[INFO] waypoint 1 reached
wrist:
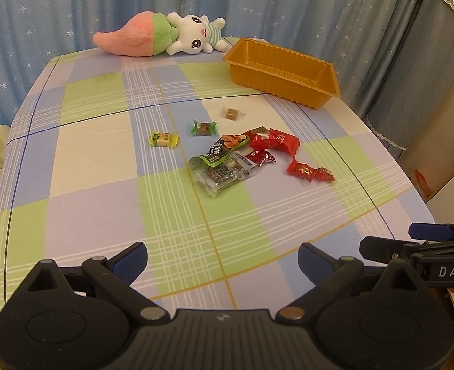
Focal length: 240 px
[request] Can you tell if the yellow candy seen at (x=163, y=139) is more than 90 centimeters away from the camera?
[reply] no
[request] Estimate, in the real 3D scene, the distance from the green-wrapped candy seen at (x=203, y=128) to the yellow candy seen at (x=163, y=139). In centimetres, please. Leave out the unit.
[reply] 7.3
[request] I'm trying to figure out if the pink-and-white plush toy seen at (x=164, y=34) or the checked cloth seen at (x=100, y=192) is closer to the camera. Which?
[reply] checked cloth
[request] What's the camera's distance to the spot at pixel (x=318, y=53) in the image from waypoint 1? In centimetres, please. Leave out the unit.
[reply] 95.4
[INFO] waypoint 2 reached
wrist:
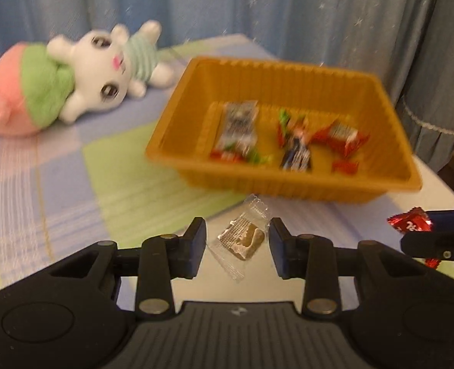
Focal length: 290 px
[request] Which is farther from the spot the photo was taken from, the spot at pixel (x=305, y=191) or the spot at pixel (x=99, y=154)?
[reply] spot at pixel (x=99, y=154)
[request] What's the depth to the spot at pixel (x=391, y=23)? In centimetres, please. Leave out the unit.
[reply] 87.2
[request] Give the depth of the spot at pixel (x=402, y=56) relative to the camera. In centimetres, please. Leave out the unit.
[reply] 98.2
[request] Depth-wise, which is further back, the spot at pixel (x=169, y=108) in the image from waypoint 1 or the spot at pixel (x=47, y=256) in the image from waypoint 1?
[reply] spot at pixel (x=169, y=108) in the image from waypoint 1
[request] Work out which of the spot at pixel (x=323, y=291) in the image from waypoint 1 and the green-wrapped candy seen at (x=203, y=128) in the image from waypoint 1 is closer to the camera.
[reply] spot at pixel (x=323, y=291) in the image from waypoint 1
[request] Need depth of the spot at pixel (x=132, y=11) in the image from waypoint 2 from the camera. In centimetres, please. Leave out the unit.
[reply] 55.8
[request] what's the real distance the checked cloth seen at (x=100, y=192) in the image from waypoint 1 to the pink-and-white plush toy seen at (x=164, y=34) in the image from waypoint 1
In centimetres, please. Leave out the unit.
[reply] 46.2
